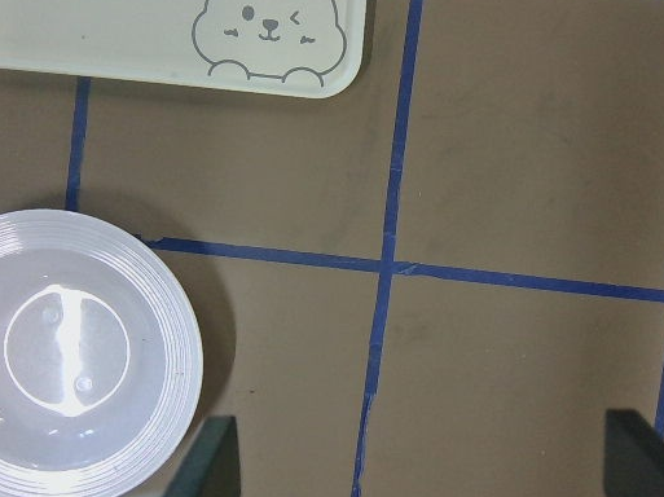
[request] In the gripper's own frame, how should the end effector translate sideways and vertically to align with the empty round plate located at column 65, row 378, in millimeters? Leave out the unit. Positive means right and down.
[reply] (-251, 106)
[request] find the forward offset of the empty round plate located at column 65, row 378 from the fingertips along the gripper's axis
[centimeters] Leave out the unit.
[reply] 29.4
